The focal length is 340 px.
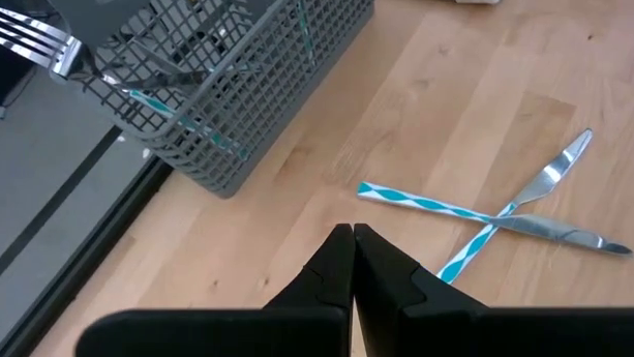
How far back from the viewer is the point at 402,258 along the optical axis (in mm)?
79

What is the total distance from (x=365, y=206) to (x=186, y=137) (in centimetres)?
17.1

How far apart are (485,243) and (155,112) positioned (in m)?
0.306

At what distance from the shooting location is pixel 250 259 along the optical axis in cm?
32.4

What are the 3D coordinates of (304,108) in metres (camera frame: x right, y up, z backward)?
(-0.014, 0.080, -0.386)

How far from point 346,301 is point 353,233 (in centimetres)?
3.8

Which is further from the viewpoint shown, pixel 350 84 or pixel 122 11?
pixel 350 84

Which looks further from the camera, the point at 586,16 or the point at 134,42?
the point at 586,16

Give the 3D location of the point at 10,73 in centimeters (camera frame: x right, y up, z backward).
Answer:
(-158.8, 54.1, -176.4)

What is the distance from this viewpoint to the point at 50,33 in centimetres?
23.4

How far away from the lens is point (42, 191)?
1.484 m

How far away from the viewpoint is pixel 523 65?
0.356 meters

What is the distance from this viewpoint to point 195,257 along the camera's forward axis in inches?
13.22

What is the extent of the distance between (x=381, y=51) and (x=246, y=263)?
285 mm

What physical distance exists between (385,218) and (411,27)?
0.805 ft

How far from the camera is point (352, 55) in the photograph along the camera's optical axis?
1.332ft

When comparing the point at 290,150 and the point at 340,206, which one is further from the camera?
the point at 290,150

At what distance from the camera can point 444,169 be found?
32.4cm

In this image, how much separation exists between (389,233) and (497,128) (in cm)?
15.4

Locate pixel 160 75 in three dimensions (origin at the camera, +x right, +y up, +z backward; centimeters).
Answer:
(-13.2, 8.7, -28.5)

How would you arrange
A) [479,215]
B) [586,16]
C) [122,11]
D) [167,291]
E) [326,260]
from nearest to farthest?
1. [326,260]
2. [122,11]
3. [479,215]
4. [167,291]
5. [586,16]

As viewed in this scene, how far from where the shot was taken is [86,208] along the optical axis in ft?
4.599

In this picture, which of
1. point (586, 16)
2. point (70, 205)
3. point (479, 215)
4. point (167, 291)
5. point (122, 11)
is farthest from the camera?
point (70, 205)
